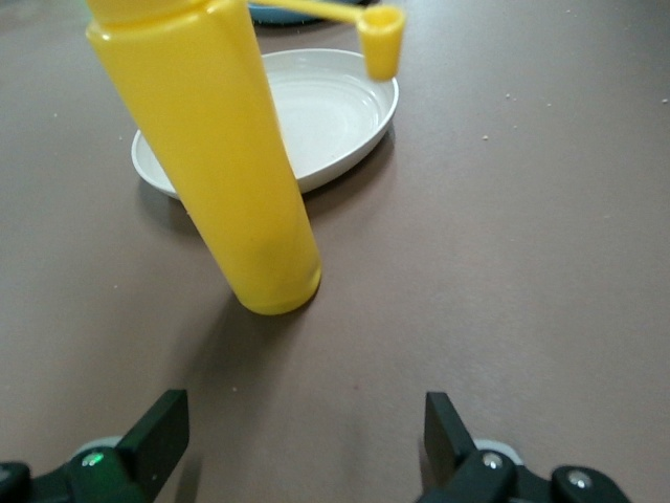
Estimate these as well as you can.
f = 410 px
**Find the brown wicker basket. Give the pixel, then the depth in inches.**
can't see any brown wicker basket

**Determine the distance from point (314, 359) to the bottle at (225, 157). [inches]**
roughly 4in

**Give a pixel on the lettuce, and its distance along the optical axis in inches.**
not found

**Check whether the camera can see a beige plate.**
yep

